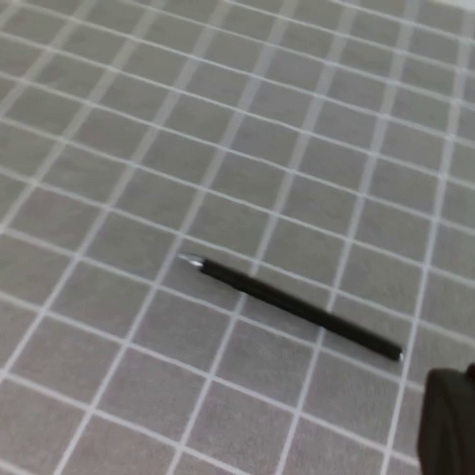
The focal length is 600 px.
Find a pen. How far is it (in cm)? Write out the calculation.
Position in the image: (296, 308)
Edge pixels: (180, 254), (403, 355)
Apparent size = √((403 − 180)² + (355 − 254)²) = 245 px
Real size ≈ 16.0 cm
Distance from the camera = focal length × real size ÷ apparent size = 600 × 16.0 ÷ 245 = 39.2 cm
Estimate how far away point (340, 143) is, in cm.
49.4
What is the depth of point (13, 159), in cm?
43.4
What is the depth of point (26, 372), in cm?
34.9
